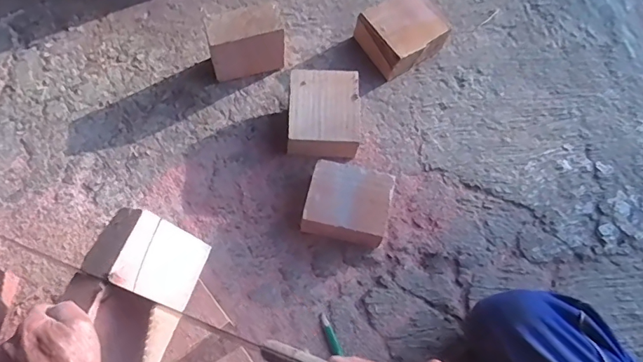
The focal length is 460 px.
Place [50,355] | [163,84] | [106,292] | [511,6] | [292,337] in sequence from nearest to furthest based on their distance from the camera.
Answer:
[50,355] < [106,292] < [292,337] < [163,84] < [511,6]

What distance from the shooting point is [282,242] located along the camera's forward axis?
706 millimetres

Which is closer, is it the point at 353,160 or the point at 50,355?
the point at 50,355

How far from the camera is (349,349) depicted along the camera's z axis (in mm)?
645

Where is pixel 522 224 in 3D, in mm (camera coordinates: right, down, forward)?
(304, 67, 737)

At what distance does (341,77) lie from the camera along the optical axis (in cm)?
73.4

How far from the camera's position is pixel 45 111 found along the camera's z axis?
744mm

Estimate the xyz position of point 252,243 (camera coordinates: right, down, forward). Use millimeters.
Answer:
(-106, 96, 698)

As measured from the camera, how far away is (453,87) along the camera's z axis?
82.7 centimetres

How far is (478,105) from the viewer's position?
2.673ft

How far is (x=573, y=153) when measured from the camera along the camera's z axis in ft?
2.591

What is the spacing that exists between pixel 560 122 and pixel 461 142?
0.576 feet

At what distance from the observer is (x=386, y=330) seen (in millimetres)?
659

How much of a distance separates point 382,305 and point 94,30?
0.682 metres

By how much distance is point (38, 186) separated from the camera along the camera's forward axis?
69.5 centimetres

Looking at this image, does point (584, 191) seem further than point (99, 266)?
Yes

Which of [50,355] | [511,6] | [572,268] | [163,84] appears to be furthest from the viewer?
[511,6]

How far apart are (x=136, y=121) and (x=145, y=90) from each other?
0.201ft

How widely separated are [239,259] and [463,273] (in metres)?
0.330

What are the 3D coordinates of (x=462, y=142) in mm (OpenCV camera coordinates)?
(226, -62, 784)

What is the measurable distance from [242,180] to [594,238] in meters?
0.538

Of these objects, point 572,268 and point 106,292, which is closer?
point 106,292

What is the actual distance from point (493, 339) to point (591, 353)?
98mm
